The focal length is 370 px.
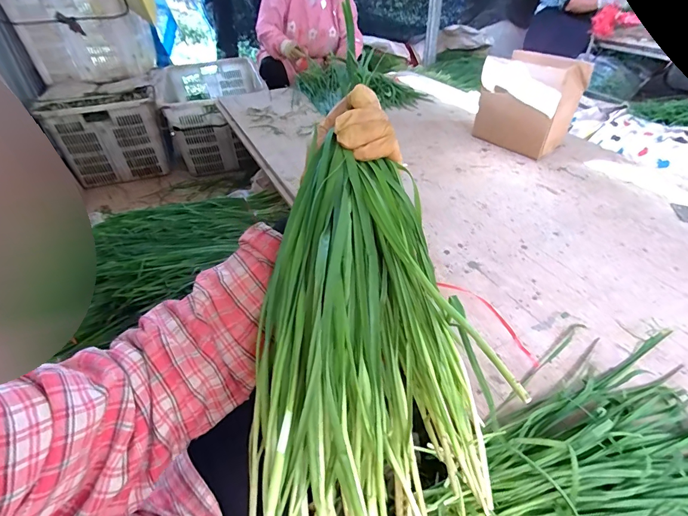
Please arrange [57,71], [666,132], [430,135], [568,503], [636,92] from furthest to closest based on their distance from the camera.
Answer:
[636,92]
[57,71]
[666,132]
[430,135]
[568,503]

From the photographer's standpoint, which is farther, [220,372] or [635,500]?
[635,500]

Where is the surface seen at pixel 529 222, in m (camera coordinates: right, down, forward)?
(0.395, -0.076, 0.790)

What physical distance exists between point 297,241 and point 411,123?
3.576 ft

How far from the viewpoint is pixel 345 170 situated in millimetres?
293

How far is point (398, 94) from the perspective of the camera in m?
1.40

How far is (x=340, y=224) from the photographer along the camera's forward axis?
0.27 metres

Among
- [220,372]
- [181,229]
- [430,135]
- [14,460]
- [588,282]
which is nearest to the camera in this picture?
[14,460]

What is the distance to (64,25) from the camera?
4.719 ft

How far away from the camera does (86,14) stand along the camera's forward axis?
4.955ft

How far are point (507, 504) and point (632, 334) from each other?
354 mm

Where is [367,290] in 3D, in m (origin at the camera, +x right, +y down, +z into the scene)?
(0.017, 0.024, 0.268)

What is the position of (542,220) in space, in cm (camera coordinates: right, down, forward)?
(42.5, -8.0, 79.4)

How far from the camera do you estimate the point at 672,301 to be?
609 mm

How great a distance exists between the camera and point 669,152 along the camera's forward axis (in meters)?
1.30

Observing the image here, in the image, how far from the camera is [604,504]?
36.9 cm

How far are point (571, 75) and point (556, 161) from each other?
0.697 ft

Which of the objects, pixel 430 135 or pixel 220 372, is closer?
pixel 220 372

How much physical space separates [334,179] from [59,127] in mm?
1691

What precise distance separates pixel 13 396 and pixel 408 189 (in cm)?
79.6

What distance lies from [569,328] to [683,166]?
113.3 centimetres

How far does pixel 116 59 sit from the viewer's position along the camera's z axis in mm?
1668
